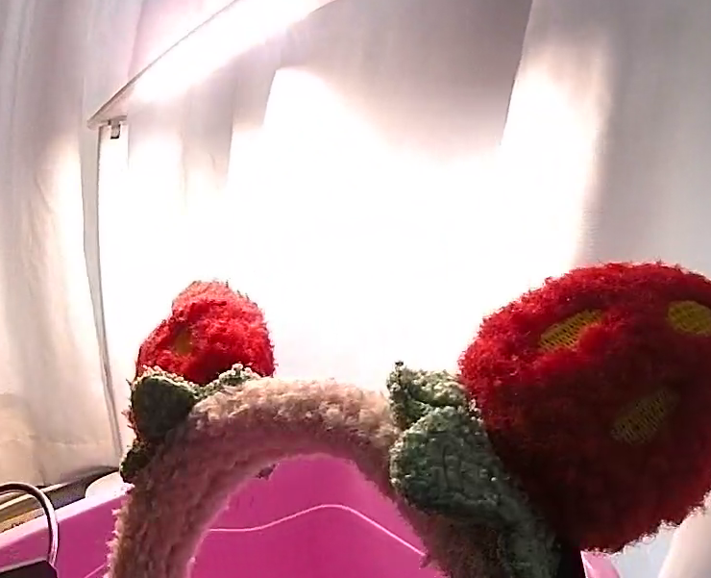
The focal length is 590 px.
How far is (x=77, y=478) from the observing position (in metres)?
0.603

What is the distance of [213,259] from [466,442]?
592mm

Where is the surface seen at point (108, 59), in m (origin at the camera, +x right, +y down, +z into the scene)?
(-0.270, -0.246, 0.557)

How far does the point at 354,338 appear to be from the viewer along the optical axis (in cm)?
46.5

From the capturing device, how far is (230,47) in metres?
0.343

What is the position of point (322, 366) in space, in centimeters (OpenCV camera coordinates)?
(-2.6, 6.0, 46.7)

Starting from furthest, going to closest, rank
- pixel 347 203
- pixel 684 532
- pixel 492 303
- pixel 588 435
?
pixel 347 203 > pixel 492 303 > pixel 684 532 > pixel 588 435

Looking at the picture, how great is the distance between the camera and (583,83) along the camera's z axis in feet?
0.885

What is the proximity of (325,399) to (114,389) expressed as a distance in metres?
0.541

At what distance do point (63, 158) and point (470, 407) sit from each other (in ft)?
1.829

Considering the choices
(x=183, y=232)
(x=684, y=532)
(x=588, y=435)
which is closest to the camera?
(x=588, y=435)

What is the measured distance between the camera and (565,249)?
0.283 metres

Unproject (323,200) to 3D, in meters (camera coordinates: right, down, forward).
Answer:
(-0.025, -0.064, 0.431)

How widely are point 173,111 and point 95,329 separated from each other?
0.747 feet

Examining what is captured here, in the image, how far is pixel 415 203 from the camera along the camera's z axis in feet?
1.444

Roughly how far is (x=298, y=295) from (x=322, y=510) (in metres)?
0.159

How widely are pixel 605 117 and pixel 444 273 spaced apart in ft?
0.702

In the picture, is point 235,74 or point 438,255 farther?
point 235,74

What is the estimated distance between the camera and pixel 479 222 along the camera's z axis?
34.2 cm

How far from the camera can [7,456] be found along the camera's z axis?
59.4cm

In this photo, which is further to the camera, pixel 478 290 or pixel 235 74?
pixel 235 74

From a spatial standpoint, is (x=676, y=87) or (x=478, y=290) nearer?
(x=676, y=87)

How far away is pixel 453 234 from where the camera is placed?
44.1 cm
